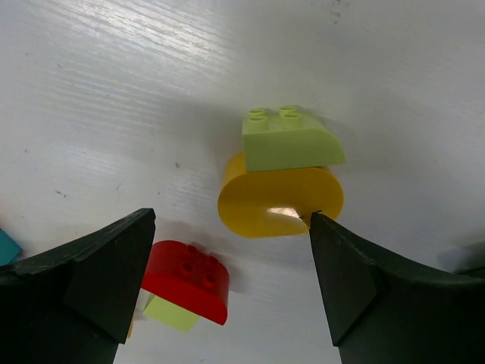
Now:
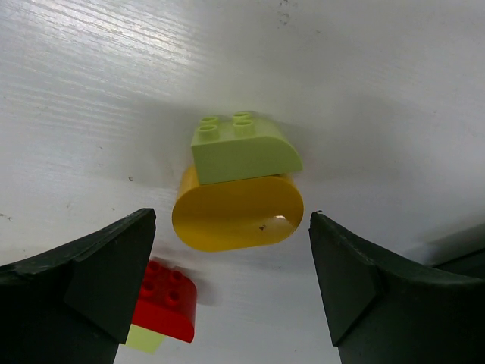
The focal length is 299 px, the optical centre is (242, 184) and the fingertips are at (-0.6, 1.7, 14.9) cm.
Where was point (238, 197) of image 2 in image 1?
[282, 185]
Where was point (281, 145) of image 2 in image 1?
[327, 138]
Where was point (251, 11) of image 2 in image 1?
[302, 12]
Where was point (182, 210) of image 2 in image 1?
[228, 195]
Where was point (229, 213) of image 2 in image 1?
[272, 201]
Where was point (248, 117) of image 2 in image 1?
[294, 111]
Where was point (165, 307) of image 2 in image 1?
[202, 288]
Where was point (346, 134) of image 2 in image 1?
[388, 132]
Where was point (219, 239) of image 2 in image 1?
[260, 225]
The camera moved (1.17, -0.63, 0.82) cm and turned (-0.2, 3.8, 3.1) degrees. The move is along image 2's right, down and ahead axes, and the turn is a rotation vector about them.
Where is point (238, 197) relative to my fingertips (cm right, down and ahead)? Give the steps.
Same point in image 1: (282, 185)
Lens distortion: small
Corrected for the turn = (282, 185) rotated by (0.2, -3.8, -3.1) degrees = (262, 182)
Parallax in x = 262 - 238 = 24 px
Pixels from centre = 262 - 242 = 20 px
Depth = (focal length · move right - pixels from centre · move ahead) / parallax = (299 · 1.17 - 20 · 0.82) / 24 = (349.83 - 16.4) / 24 = 333.43 / 24 = 13.9 cm
Right of the camera = (x - centre x) · depth / focal length = (238 - 242) · 13.9 / 299 = -0.2 cm
Down from the camera = (y - centre y) · depth / focal length = (197 - 184) · 13.9 / 299 = 0.6 cm
Offset = (right, down, depth) - fingertips = (-0.2, 0.6, 13.9) - (-0.6, 1.7, 14.9) = (0.4, -1.1, -1.0) cm
Between the fingers? maybe
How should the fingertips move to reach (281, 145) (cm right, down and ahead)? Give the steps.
Same point in image 1: (327, 138)
Lens distortion: small
Corrected for the turn = (327, 138) rotated by (0.2, -3.8, -3.1) degrees = (303, 134)
Parallax in x = 303 - 281 = 22 px
Pixels from centre = 303 - 242 = 61 px
Depth = (focal length · move right - pixels from centre · move ahead) / parallax = (299 · 1.17 - 61 · 0.82) / 22 = (349.83 - 50.02) / 22 = 299.81 / 22 = 13.6 cm
Right of the camera = (x - centre x) · depth / focal length = (281 - 242) · 13.6 / 299 = 1.8 cm
Down from the camera = (y - centre y) · depth / focal length = (145 - 184) · 13.6 / 299 = -1.8 cm
Offset = (right, down, depth) - fingertips = (1.8, -1.8, 13.6) - (-0.6, 1.7, 14.9) = (2.4, -3.5, -1.3) cm
Between the fingers? no
